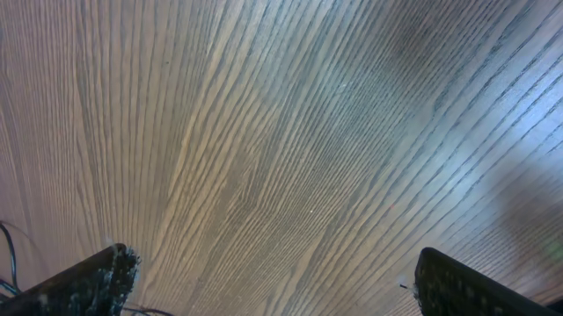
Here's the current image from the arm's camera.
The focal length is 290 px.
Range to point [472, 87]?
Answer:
Approx. 188 millimetres.
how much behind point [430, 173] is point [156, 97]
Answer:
Approx. 36 millimetres.
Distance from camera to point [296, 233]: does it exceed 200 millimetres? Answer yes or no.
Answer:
Yes.
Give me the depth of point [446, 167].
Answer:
Approx. 219 millimetres.
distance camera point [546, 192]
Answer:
Approx. 208 millimetres.
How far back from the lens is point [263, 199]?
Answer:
Approx. 287 millimetres.
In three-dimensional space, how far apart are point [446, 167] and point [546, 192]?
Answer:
Approx. 71 millimetres.
